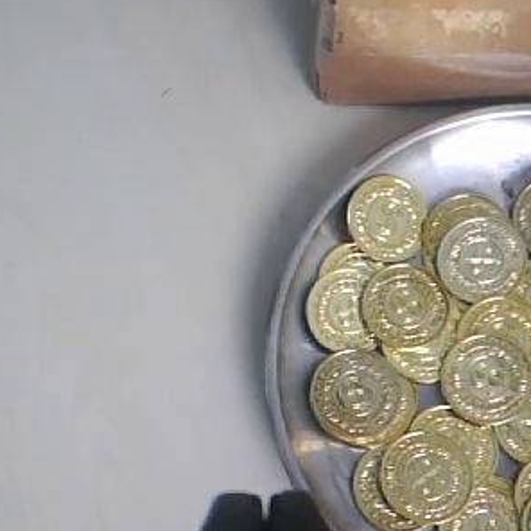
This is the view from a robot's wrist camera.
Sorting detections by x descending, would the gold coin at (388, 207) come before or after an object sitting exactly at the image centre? Before.
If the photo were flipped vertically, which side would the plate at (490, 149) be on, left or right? Right.
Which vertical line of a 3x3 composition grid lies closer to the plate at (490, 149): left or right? Right.
